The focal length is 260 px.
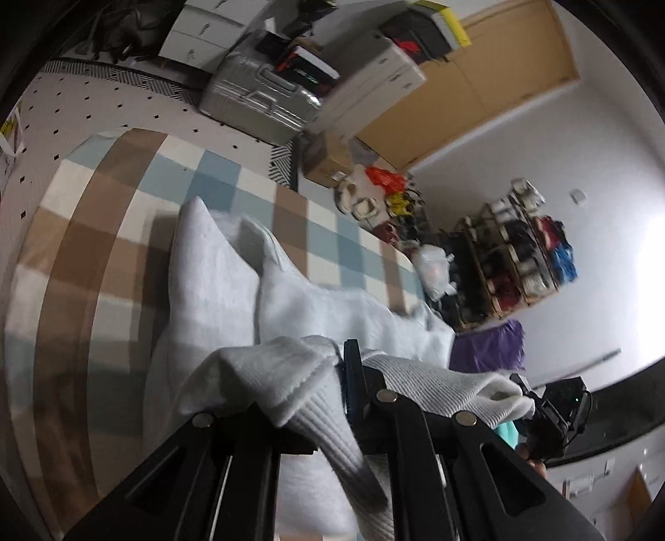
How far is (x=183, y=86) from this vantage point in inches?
29.49

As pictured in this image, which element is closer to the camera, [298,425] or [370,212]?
[298,425]

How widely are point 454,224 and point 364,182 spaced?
0.734 meters

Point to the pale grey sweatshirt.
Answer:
(316, 308)

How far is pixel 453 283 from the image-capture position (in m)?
1.275

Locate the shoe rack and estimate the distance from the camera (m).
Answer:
[515, 250], 1.076 m

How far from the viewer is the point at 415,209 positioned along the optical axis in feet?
5.174

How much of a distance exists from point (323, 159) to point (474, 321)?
1.142 metres

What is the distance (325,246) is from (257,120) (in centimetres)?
80.1

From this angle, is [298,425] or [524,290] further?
[524,290]

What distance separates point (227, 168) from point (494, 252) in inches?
55.36

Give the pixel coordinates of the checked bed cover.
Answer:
[104, 233]

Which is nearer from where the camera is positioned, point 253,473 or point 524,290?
point 253,473

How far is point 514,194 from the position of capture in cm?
112.6

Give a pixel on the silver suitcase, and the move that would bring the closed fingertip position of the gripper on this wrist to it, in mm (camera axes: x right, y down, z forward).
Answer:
(258,100), offset (-260, -714, 622)

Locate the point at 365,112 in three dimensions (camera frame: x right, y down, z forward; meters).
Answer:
(0.170, -0.809, 1.015)

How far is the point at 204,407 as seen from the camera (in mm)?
86

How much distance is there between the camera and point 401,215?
1.514 m

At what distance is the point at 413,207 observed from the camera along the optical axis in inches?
60.75

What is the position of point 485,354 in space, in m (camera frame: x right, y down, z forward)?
(0.862, 0.384, 1.200)

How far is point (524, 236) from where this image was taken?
1036 millimetres
